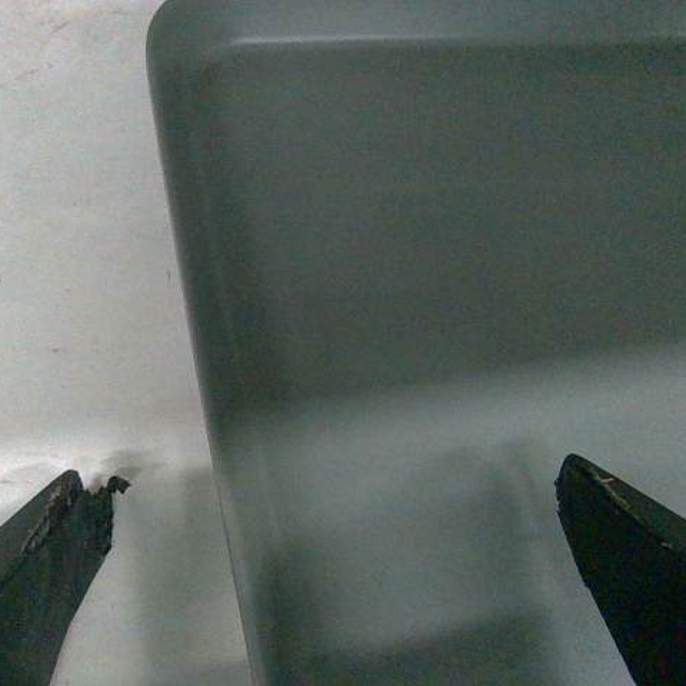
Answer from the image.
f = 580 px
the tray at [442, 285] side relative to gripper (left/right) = right
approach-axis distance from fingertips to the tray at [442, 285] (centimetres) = 5.2
